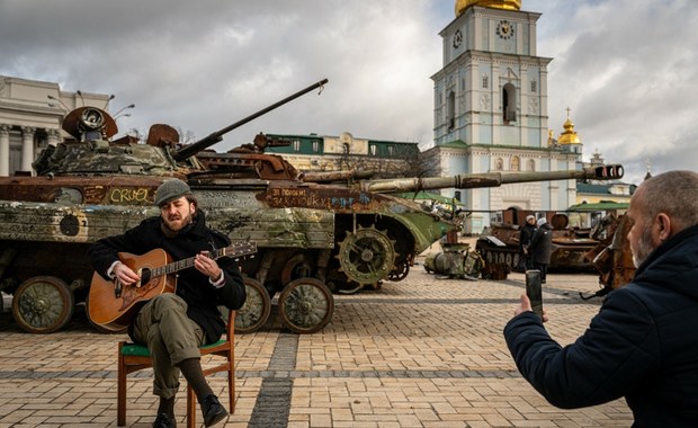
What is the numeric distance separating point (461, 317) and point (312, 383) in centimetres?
416

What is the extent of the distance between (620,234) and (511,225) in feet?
29.3

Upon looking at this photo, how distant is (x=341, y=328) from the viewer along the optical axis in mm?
7410

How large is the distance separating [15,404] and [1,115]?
161 ft

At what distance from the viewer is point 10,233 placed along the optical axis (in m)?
6.53

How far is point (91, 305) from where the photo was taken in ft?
12.6

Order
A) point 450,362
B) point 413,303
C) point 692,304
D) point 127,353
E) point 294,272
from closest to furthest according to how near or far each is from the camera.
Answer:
point 692,304, point 127,353, point 450,362, point 294,272, point 413,303

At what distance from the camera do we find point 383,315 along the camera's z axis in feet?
27.9

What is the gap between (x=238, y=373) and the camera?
16.5 ft

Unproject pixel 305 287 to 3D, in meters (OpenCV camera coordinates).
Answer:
(-0.52, 0.89, 6.91)

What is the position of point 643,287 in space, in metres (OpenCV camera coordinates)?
(0.86, 0.22, 1.69)

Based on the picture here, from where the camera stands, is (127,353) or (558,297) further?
(558,297)

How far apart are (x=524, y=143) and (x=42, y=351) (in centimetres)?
5136

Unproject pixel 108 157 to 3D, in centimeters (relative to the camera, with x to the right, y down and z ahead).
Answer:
(-317, -75, 759)

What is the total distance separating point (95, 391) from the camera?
4465 millimetres

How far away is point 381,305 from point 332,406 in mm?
5525

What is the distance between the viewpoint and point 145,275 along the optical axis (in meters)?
3.60

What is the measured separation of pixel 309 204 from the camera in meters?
7.03

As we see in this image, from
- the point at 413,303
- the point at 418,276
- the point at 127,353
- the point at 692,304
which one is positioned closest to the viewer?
the point at 692,304

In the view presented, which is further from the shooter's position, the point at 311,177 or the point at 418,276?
the point at 418,276

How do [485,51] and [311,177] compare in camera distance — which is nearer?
[311,177]

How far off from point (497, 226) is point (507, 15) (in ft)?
130

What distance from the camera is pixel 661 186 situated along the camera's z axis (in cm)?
180
